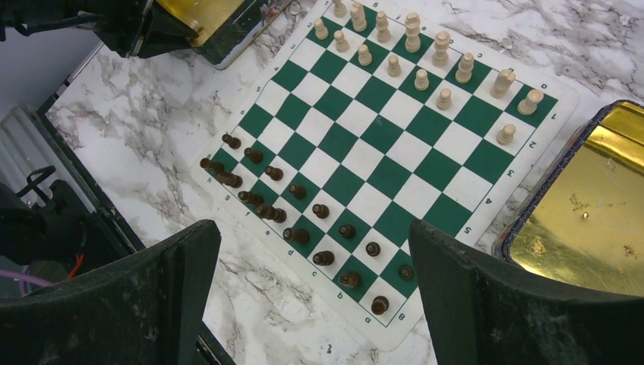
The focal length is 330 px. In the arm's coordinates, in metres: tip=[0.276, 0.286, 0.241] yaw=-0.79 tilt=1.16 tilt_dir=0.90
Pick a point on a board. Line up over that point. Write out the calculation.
Board: pixel (394, 160)
Spot straight below the gripper: (371, 254)
Offset right in the image ≈ 0.030 m
Offset up in the image ≈ 0.104 m
Image right, in the arm's axes = (cos(yaw), sin(yaw)) = (cos(-0.79), sin(-0.79)) = (0.704, -0.710)
Image up, in the arm's axes = (-sin(yaw), cos(yaw)) = (0.710, 0.704)
Move = offset right × image right + offset up × image up = 0.030 × (0.704, -0.710) + 0.104 × (0.710, 0.704) = (0.095, 0.052) m
Goal = tip + move = (0.276, 0.286) + (0.095, 0.052) = (0.371, 0.338) m
Length of the move = √(0.095² + 0.052²) = 0.108 m
Lined up before moving (within 0.02 m)? 0.108 ≥ 0.02, so no
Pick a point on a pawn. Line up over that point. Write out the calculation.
Pawn: pixel (365, 57)
Spot straight below the gripper: (371, 254)
Offset right in the image ≈ 0.005 m
Offset up in the image ≈ 0.232 m
Image right, in the arm's axes = (cos(yaw), sin(yaw)) = (cos(-0.79), sin(-0.79)) = (0.704, -0.710)
Image up, in the arm's axes = (-sin(yaw), cos(yaw)) = (0.710, 0.704)
Move = offset right × image right + offset up × image up = 0.005 × (0.704, -0.710) + 0.232 × (0.710, 0.704) = (0.168, 0.160) m
Goal = tip + move = (0.276, 0.286) + (0.168, 0.160) = (0.444, 0.446) m
Length of the move = √(0.168² + 0.160²) = 0.232 m
Lined up before moving (within 0.02 m)? 0.232 ≥ 0.02, so no
